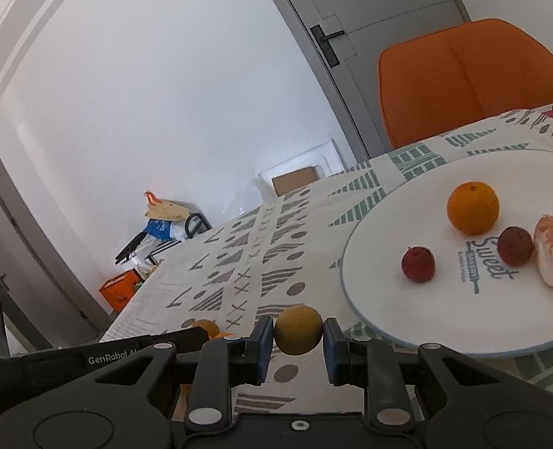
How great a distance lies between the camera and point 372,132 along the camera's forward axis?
62.18 inches

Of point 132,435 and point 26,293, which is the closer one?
point 132,435

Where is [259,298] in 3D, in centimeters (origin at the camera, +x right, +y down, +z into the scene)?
(-1.7, 7.1, 30.6)

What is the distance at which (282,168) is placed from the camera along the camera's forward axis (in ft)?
5.81

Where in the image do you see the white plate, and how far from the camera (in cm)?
[381,273], 21.1 cm

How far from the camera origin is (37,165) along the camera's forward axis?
2108 millimetres

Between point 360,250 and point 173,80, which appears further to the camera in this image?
point 173,80

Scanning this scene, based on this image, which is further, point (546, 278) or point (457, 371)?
point (546, 278)

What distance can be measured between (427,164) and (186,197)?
1.81 metres

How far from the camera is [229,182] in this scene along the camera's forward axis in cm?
189.4

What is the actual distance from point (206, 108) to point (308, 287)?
1650mm

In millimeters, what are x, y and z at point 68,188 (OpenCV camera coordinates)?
(-1656, -312, 2148)

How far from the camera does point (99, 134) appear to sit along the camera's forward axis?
1.89 meters

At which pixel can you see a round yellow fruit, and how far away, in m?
(298,329), 0.122 m

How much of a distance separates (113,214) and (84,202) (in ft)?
0.96

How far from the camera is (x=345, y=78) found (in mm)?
1478

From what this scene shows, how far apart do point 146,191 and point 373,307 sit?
2.07m

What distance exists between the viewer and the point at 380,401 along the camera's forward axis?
0.06 m

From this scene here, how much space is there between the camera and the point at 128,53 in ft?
5.25
